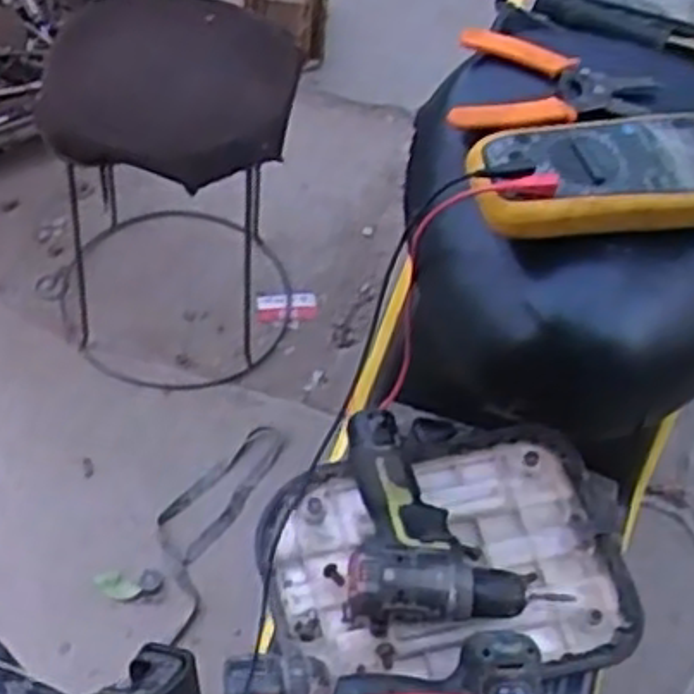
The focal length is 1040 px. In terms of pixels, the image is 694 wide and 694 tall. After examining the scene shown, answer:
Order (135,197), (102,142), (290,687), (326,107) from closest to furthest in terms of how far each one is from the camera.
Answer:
1. (290,687)
2. (102,142)
3. (135,197)
4. (326,107)

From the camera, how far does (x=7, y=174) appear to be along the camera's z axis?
157.0 centimetres

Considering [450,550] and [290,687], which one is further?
[450,550]

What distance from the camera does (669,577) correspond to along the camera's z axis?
52.54 inches

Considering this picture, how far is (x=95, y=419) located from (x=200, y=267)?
331 millimetres

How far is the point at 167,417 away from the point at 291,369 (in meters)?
0.191

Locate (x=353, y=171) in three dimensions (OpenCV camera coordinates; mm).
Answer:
(11, -284, 1686)

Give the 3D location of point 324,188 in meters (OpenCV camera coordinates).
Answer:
(-0.037, -0.256, 1.684)

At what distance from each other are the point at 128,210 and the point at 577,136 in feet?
3.214

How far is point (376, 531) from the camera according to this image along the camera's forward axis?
0.887m

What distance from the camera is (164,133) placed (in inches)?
44.83

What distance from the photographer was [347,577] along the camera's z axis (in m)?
0.849

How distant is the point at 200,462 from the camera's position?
53.15 inches

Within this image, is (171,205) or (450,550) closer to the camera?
(450,550)

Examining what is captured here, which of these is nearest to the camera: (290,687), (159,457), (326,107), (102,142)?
(290,687)

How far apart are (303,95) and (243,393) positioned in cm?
63.0

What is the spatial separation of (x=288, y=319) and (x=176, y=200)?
0.884ft

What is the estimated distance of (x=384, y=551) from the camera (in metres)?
0.852

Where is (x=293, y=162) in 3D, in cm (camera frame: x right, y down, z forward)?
(-8.9, -30.6, 172.6)

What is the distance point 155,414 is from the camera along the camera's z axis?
1416mm

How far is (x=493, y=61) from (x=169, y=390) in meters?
0.766

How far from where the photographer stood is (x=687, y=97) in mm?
771

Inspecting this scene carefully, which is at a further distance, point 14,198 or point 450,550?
point 14,198
